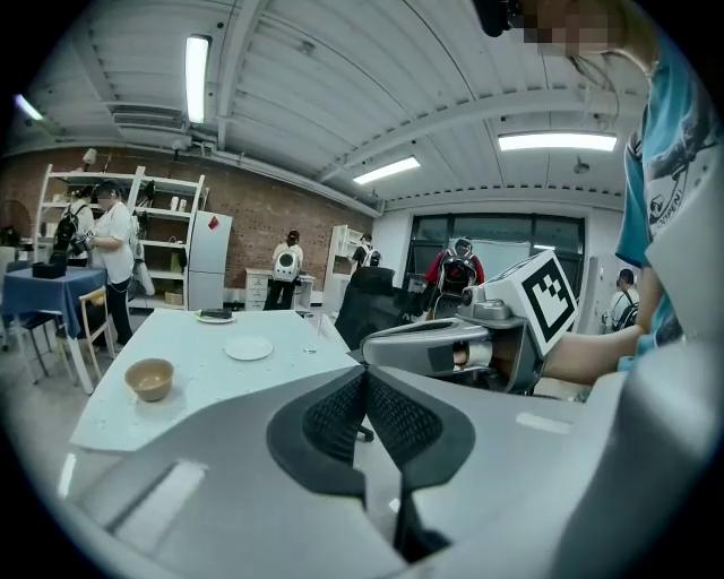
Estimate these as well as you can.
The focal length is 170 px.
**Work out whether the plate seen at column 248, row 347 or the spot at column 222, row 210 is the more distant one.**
spot at column 222, row 210

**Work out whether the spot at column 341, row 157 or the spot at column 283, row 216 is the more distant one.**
spot at column 283, row 216

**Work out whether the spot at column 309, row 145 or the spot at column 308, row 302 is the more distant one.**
spot at column 308, row 302

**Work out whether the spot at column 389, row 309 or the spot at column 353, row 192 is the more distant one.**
spot at column 353, row 192

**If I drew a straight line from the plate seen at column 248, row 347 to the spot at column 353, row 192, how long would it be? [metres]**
4.16

